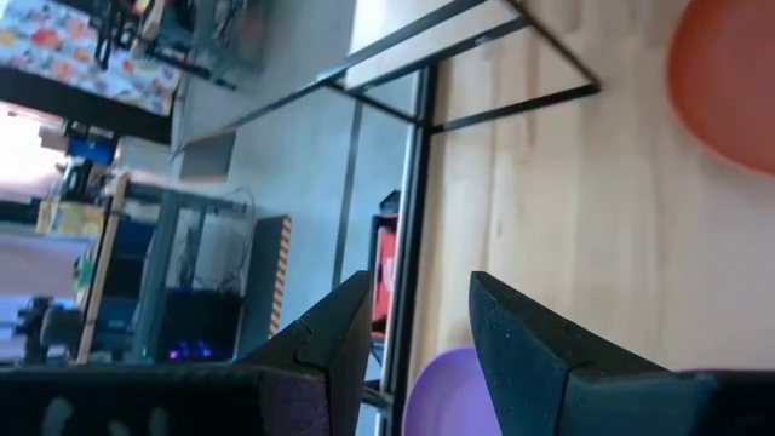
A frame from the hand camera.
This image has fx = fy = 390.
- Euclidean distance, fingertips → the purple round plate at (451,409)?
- Looks like 0.354 m.
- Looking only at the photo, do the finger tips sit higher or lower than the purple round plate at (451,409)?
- The finger tips are higher in the photo.
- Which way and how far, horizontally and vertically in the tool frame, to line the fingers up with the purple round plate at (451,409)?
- It's 0.053 m right and 0.271 m down.
